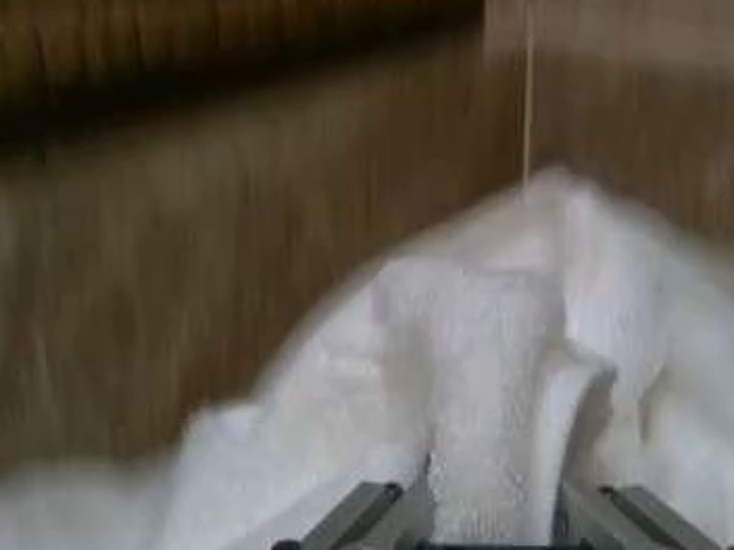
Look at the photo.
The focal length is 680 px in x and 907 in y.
> which of point (26,292) and point (253,263) does the camera see from farther away
(a) point (26,292)
(b) point (253,263)
b
> which of point (299,203) and point (453,57) does the camera see from farther away
(a) point (299,203)
(b) point (453,57)
b
> Checking: how far is point (336,192) from point (374,151)?
(a) 0.070 metres
(b) 0.033 metres
b
> How far does the camera sit from point (374,151)?
(a) 0.163 metres
(b) 0.669 metres
(c) 0.261 metres
(d) 0.418 metres
d
> Please determine how far apart point (253,263) and point (299,203) are.
(a) 0.037 metres
(b) 0.023 metres
(c) 0.061 metres
a
